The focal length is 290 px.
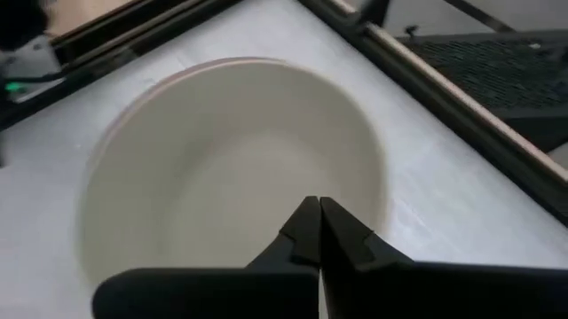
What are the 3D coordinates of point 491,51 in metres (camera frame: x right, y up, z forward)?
(0.460, 0.243, 0.634)

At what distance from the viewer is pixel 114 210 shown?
0.180 m

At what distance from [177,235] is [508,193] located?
27.2cm

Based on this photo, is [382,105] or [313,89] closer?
[313,89]

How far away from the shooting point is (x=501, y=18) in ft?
5.244

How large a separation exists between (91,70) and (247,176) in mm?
242

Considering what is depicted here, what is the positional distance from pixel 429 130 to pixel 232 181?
0.192 m

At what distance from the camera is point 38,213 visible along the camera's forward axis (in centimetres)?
26.7

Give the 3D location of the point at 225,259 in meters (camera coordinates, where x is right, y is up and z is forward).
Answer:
(-0.043, -0.072, 0.210)

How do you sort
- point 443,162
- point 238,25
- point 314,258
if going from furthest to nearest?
point 238,25 > point 443,162 > point 314,258

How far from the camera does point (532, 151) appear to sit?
24.4 cm

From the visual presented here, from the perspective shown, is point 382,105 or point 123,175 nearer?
point 123,175

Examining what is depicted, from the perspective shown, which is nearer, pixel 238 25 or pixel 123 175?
pixel 123 175

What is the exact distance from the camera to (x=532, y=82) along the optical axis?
589mm

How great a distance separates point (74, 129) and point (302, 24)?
0.285 metres

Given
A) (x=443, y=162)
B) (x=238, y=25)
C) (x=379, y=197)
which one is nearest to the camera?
(x=379, y=197)

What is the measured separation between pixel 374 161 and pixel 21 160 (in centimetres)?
34.7

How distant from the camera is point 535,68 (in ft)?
1.981

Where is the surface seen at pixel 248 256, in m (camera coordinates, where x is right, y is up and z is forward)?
(-0.026, -0.071, 0.211)

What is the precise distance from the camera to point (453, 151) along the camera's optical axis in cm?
26.4

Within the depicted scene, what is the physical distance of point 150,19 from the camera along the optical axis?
0.353m

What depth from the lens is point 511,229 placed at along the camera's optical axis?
0.230m

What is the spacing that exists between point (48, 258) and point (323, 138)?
0.256 meters
